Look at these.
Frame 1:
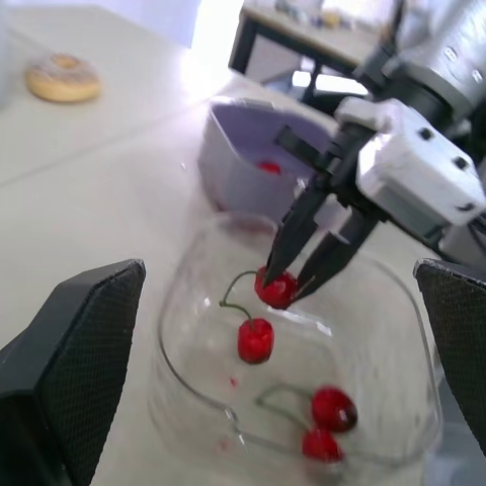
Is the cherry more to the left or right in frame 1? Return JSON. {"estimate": "right"}
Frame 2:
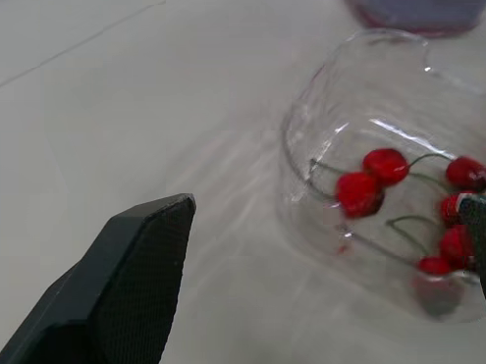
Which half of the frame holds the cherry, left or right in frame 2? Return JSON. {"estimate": "right"}
